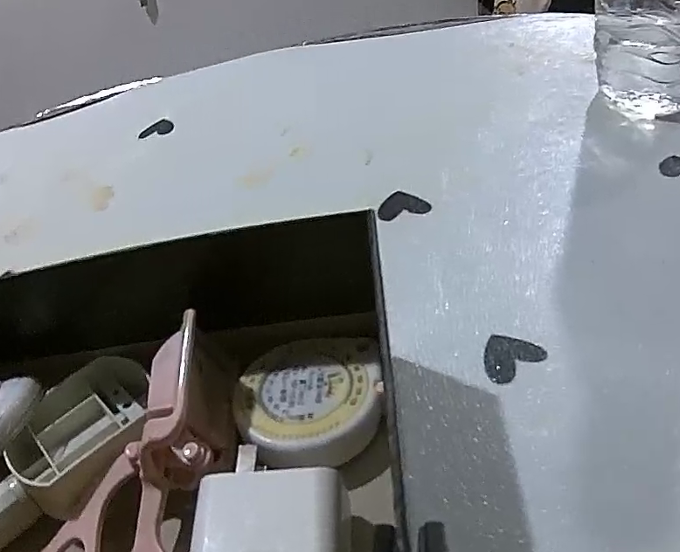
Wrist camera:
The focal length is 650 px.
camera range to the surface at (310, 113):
17 inches
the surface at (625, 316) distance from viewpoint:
10 inches
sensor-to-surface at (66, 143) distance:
19 inches
